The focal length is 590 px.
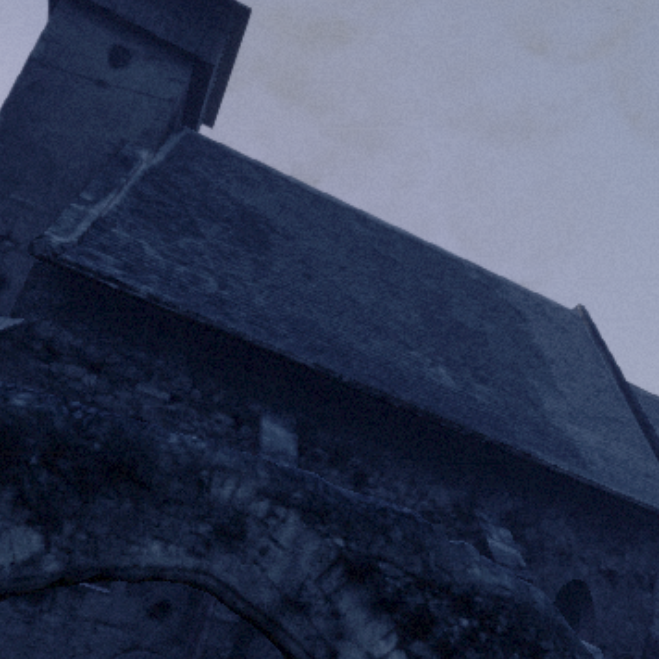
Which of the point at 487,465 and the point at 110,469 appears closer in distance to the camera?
the point at 110,469

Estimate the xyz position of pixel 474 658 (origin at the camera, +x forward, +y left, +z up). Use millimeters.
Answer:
(5236, -1328, -3022)

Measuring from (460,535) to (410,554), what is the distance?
18.5ft

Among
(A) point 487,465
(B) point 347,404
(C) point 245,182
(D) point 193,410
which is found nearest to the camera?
(D) point 193,410

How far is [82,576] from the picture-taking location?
4549 millimetres

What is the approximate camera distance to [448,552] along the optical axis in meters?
5.49

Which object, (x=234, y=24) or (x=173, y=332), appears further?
(x=234, y=24)

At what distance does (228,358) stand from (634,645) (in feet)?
31.0

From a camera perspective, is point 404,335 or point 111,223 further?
point 404,335

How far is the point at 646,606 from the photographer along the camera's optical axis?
11.5 metres

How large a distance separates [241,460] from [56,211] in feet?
29.4

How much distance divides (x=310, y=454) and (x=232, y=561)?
5.03m

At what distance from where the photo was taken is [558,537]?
11220 mm

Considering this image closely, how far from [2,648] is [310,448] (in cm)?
543

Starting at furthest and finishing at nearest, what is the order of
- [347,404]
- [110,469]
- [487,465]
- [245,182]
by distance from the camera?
1. [245,182]
2. [487,465]
3. [347,404]
4. [110,469]

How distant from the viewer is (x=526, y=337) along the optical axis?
15.4 metres

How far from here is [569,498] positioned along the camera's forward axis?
11.5 metres

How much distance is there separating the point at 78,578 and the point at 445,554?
10.8 ft

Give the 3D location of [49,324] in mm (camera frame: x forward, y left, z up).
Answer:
(8926, 4358, 51)

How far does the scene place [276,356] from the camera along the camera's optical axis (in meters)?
9.54

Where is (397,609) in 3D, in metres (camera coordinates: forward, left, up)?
(5.13, -0.60, -2.53)

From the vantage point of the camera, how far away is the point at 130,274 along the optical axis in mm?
9395

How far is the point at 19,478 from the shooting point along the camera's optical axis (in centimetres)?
458
